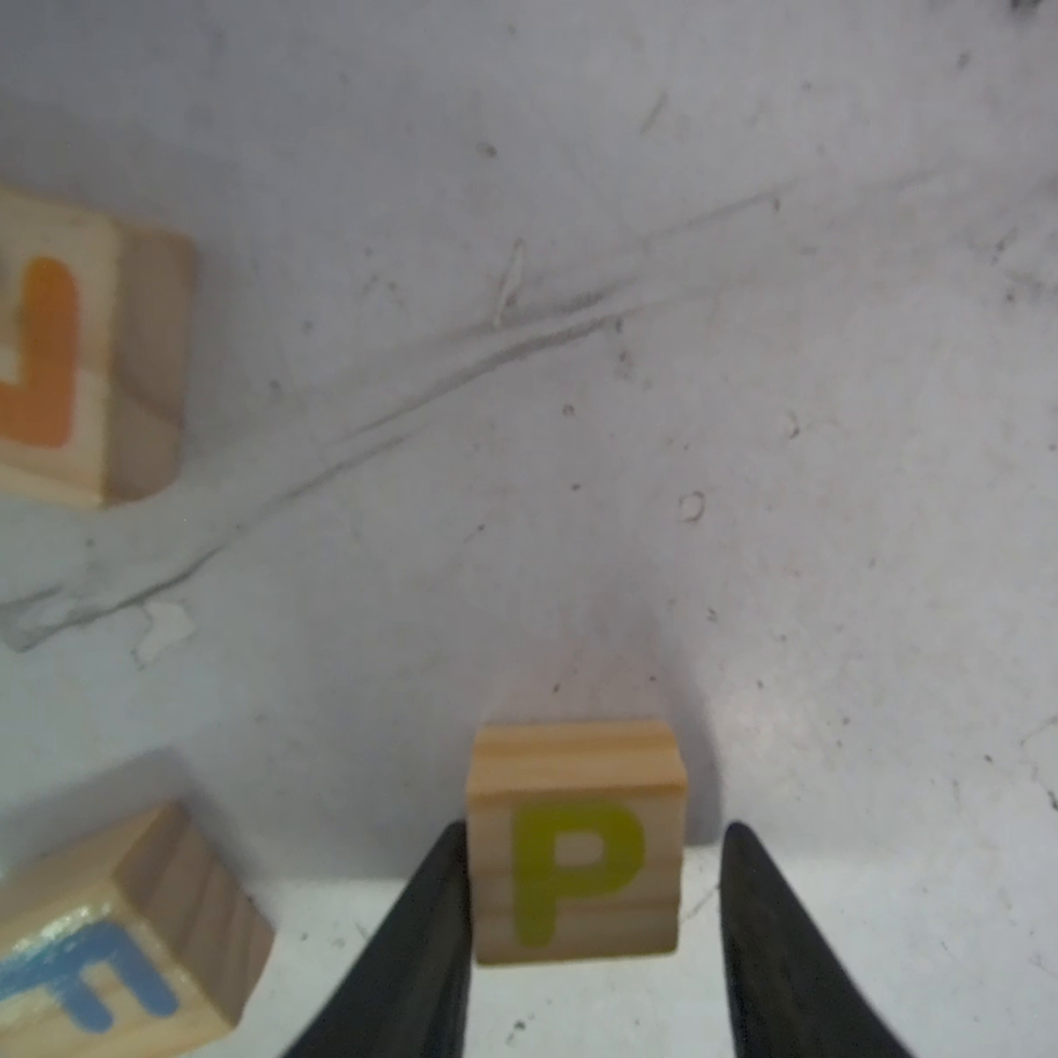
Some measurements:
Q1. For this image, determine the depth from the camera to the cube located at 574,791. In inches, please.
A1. 3.1 in.

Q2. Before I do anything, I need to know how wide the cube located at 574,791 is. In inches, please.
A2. 1.2 in.

